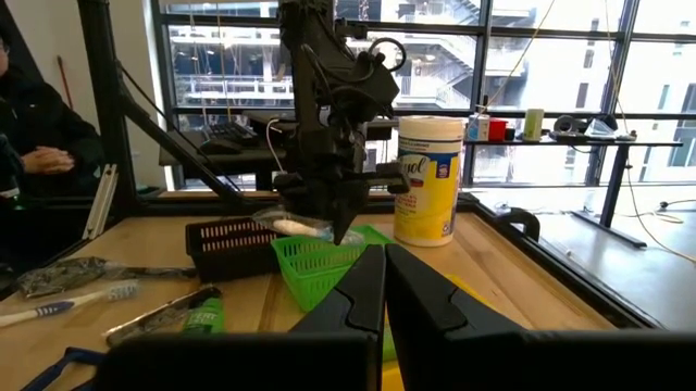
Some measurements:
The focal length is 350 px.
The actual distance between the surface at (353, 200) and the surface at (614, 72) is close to 166 inches.
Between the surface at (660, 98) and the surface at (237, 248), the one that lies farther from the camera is the surface at (660, 98).
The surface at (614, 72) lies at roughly 139 inches from the camera.
